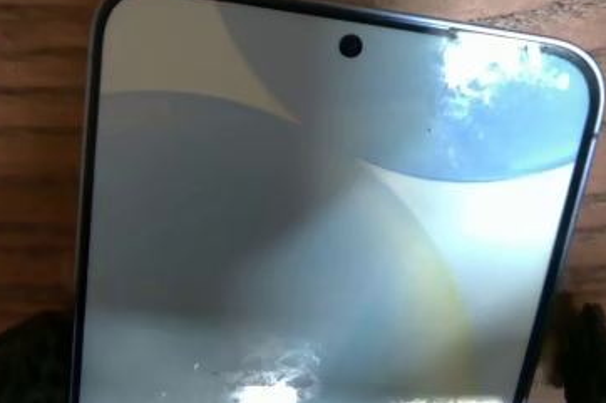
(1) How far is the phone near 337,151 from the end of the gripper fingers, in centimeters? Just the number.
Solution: 3.7
